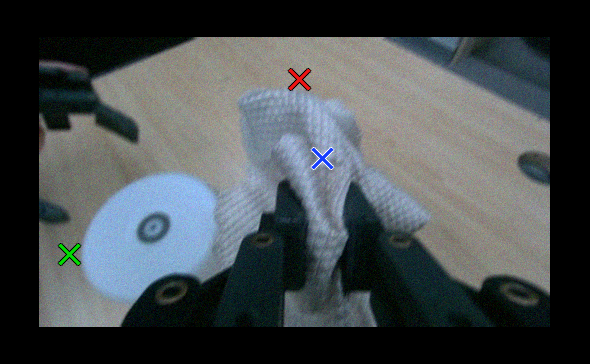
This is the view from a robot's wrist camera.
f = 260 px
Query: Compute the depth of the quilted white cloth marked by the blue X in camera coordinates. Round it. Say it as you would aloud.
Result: four inches
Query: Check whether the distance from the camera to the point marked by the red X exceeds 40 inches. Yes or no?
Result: no
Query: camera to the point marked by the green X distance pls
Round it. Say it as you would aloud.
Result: eleven inches
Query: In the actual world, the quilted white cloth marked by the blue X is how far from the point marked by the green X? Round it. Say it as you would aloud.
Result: thirteen inches
